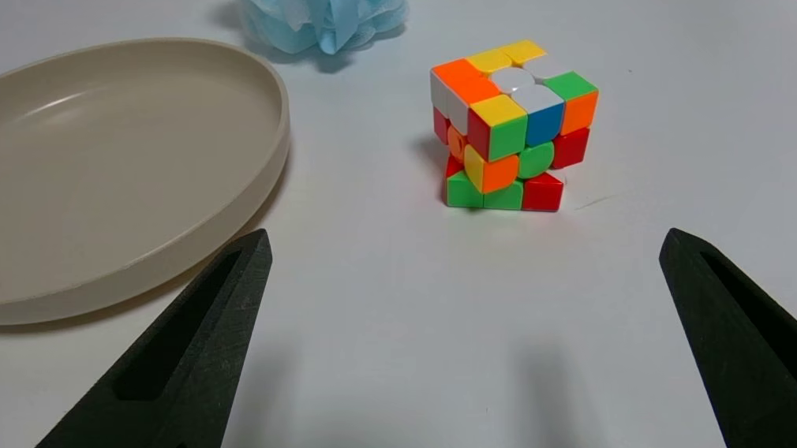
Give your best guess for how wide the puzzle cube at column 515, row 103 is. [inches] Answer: about 3.0 in
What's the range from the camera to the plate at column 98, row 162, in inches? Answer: about 11.5 in
